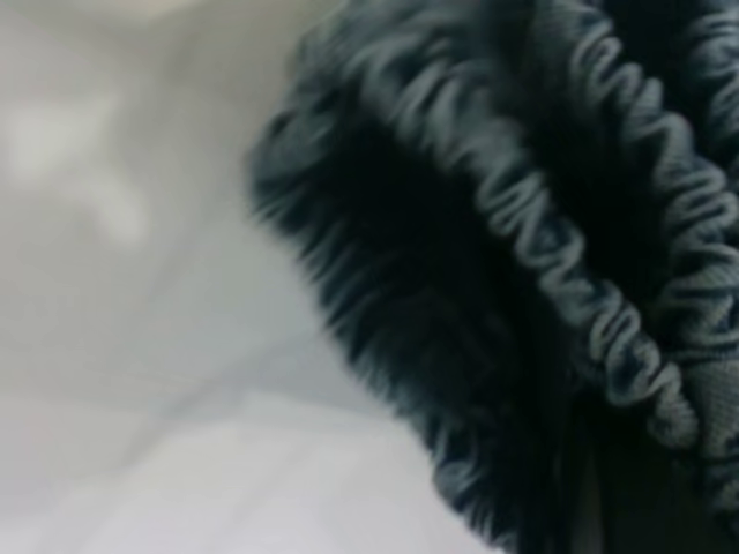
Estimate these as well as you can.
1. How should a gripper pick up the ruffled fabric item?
Pinch a fold gently and lift slowly.
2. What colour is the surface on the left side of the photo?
It is white or pale grey.
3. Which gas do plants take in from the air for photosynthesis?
Carbon dioxide.
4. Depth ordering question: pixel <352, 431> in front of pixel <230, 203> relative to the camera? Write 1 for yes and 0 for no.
0
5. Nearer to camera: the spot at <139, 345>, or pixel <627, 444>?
Measured from the camera, the closer of the spot at <139, 345> and pixel <627, 444> is pixel <627, 444>.
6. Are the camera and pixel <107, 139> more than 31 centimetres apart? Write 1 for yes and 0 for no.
0
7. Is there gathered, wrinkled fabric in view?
Yes, there is.
